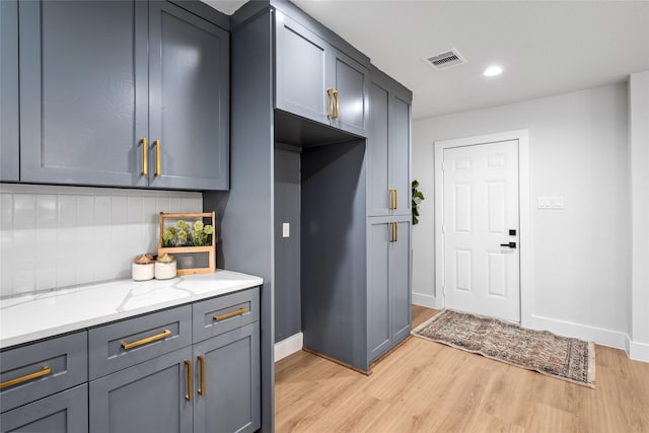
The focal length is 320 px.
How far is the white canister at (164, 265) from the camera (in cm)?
176.9
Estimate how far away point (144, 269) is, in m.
1.75
